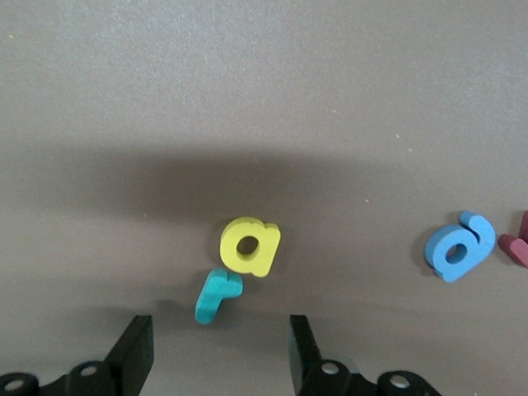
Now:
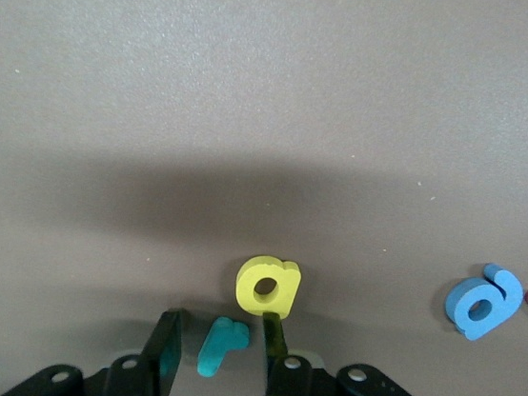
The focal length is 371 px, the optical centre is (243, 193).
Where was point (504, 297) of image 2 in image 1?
[478, 241]
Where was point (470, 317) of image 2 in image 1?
[447, 261]
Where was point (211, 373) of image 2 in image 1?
[208, 320]
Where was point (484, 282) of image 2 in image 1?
[460, 227]
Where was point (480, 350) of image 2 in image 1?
[457, 293]
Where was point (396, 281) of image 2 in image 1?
[378, 231]
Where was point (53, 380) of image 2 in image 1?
on the gripper
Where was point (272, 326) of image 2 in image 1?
on the gripper
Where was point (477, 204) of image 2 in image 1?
[452, 155]
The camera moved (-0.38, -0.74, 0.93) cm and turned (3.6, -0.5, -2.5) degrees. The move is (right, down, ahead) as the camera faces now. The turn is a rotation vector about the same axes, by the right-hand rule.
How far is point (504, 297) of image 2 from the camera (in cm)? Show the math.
Match in image 1: (478, 241)
Lens distortion: small
With the camera's turn undone = (478, 241) rotated by (-3.6, 0.5, 2.5) degrees = (482, 276)
Shift in x = 482 - 504 = -22 px
Pixels from centre = 482 - 243 = 239 px
Depth = (focal length * move right - pixels from centre * move ahead) / shift = (371 * (-0.38) - 239 * 0.93) / (-22) = (-140.98 - 222.27) / (-22) = -363.25 / (-22) = 16.5 cm
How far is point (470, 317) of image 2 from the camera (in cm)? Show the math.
Match in image 1: (447, 261)
Lens distortion: small
With the camera's turn undone = (447, 261) rotated by (-3.6, 0.5, 2.5) degrees = (450, 295)
Shift in y = 295 - 317 = -22 px
Pixels from centre = 295 - 193 = 102 px
Depth = (focal length * move down - pixels from centre * move ahead) / shift = (371 * (-0.74) - 102 * 0.93) / (-22) = (-274.54 - 94.86) / (-22) = -369.4 / (-22) = 16.8 cm
